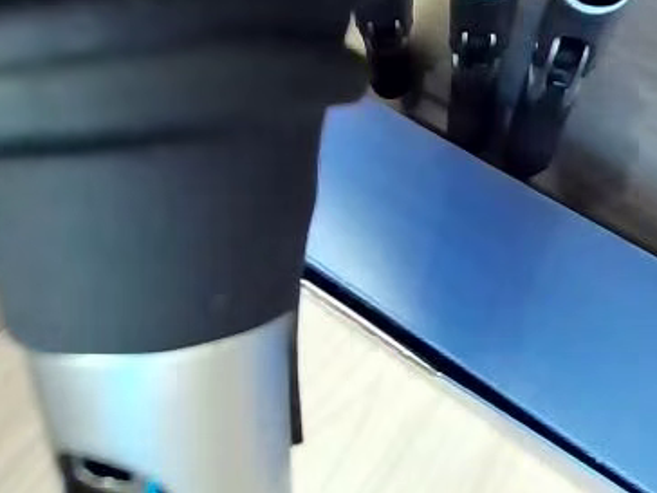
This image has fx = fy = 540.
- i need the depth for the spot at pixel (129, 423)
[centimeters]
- Estimated at 6.1 centimeters.
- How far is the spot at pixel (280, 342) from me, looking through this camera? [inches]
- I'd estimate 2.6 inches.
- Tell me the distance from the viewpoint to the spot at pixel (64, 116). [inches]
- I'd estimate 2.0 inches.
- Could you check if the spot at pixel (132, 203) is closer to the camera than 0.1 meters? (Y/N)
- Y
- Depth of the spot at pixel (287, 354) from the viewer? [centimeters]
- The spot at pixel (287, 354) sits about 6.9 centimeters away.
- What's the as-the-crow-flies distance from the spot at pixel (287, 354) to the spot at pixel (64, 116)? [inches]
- About 1.4 inches apart.
